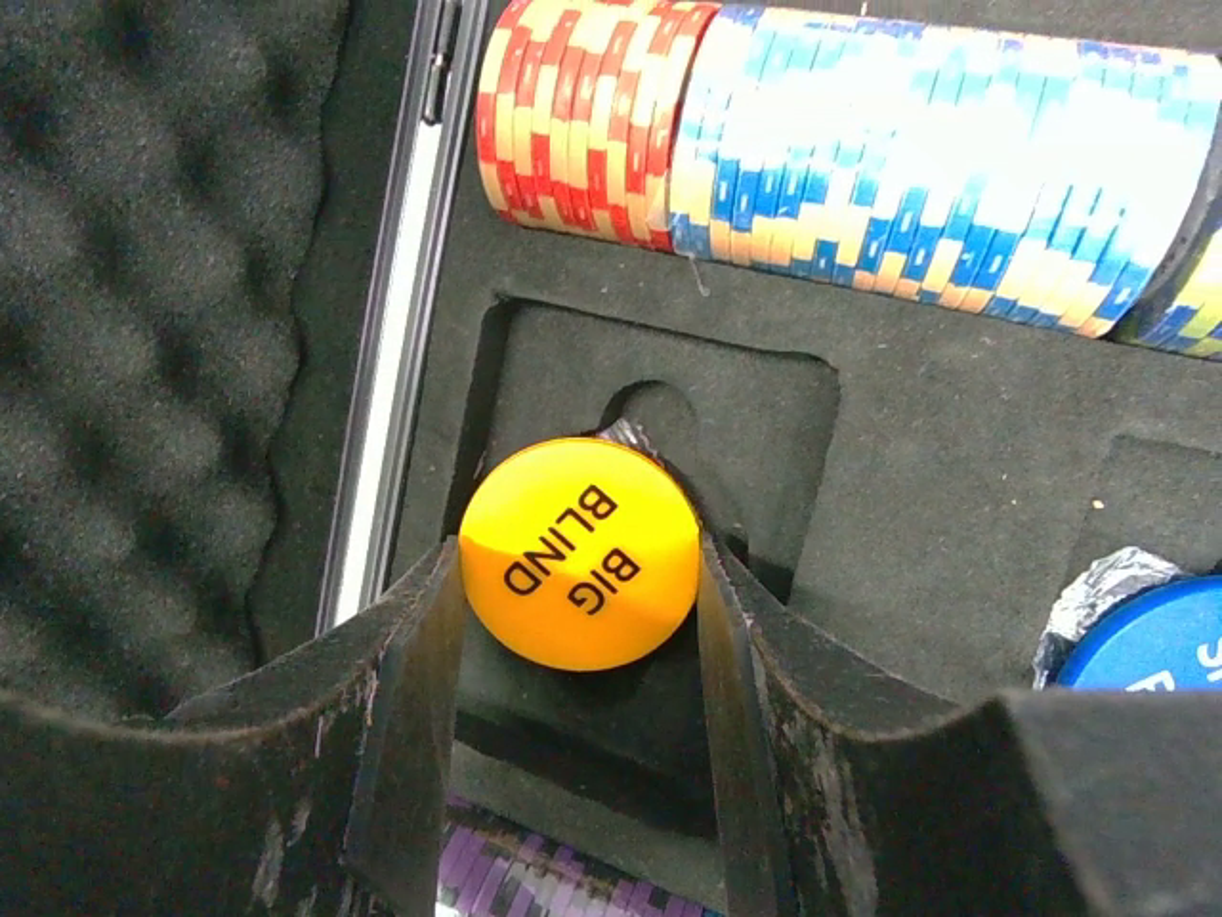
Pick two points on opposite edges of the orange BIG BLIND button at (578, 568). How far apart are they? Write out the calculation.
Real size ≈ 4.8 cm
Endpoints: (578, 438), (578, 669)
Size in pixels = 669 − 438 = 231 px
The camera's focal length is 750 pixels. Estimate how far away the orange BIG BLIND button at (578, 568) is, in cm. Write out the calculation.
Distance = focal length × real size ÷ size in pixels = 750 × 4.8 ÷ 231 = 15.6 cm
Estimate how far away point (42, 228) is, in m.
0.110
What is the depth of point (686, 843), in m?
0.142
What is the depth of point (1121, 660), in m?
0.120
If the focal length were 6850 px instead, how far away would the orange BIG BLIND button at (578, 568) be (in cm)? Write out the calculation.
Distance = focal length × real size ÷ size in pixels = 6850 × 4.8 ÷ 231 = 142.3 cm
